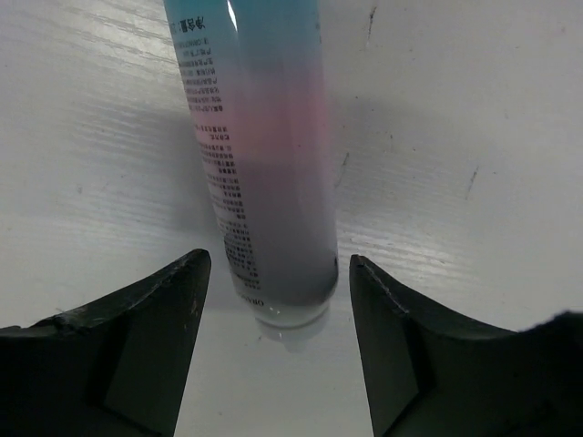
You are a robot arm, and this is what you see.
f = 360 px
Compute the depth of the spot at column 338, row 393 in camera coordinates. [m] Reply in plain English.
The depth of the spot at column 338, row 393 is 0.225 metres.
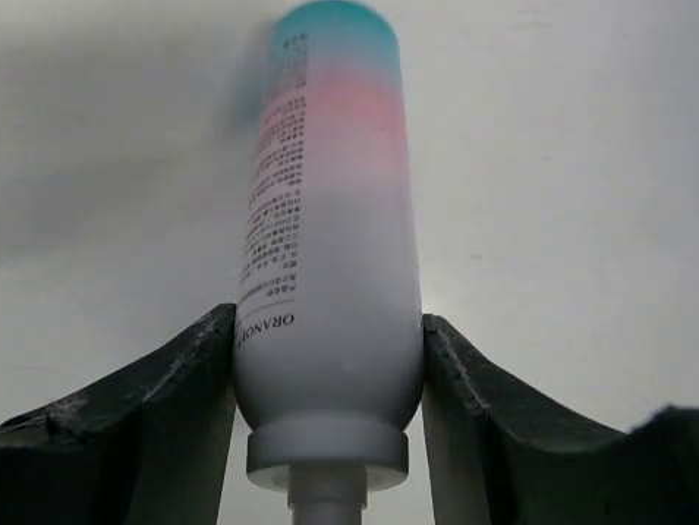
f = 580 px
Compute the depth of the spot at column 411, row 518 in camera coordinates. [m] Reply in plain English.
The depth of the spot at column 411, row 518 is 0.286 metres.
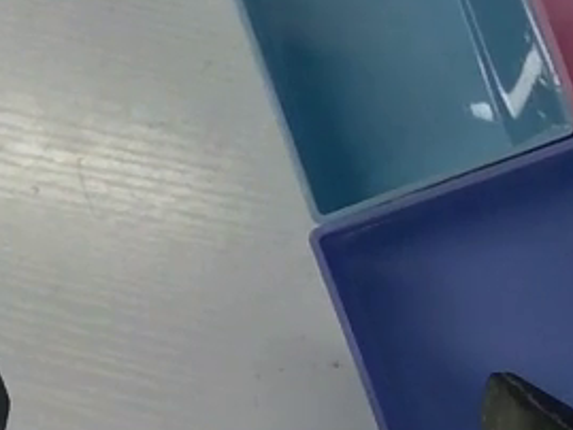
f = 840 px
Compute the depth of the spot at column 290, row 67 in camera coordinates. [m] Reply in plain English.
The depth of the spot at column 290, row 67 is 0.300 metres.
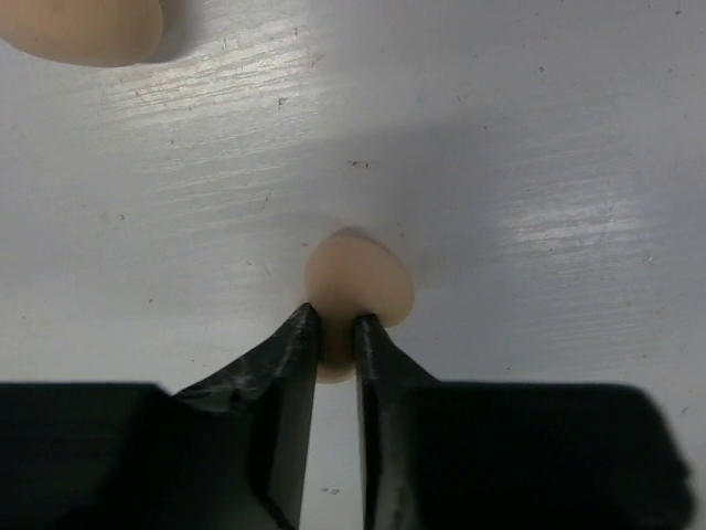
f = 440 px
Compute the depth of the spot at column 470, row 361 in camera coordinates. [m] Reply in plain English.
The depth of the spot at column 470, row 361 is 0.175 metres.
